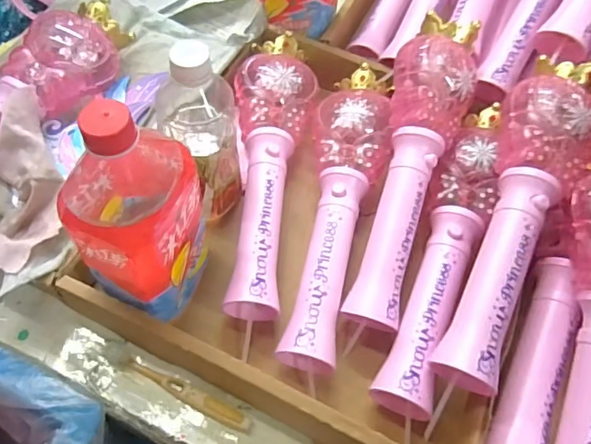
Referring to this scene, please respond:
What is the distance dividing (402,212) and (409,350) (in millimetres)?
119

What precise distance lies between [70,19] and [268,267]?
0.320m

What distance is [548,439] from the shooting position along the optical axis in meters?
0.391

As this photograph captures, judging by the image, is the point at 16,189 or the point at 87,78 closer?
the point at 16,189

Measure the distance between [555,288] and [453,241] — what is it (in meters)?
0.093

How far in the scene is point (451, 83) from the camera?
0.470 m

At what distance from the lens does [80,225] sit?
314mm

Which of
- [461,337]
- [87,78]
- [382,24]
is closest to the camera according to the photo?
[461,337]

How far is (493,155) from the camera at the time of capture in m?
0.479

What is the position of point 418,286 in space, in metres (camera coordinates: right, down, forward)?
(0.108, 0.056, 0.449)

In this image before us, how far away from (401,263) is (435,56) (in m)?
0.196

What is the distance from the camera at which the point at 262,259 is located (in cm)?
43.5

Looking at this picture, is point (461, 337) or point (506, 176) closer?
point (461, 337)

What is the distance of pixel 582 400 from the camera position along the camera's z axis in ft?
1.257

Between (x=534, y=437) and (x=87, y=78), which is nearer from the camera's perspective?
(x=534, y=437)

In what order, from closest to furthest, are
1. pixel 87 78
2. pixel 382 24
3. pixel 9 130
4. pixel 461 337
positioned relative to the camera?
pixel 461 337
pixel 9 130
pixel 87 78
pixel 382 24

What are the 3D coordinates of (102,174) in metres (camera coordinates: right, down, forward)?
(-0.146, -0.036, 0.370)

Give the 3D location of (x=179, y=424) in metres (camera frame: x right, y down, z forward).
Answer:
(-0.095, 0.162, 0.411)

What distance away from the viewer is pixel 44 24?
18.60 inches

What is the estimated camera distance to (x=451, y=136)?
486mm

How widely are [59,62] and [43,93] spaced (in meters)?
0.037

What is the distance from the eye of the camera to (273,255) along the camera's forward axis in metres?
0.443

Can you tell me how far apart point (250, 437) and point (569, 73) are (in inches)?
16.70
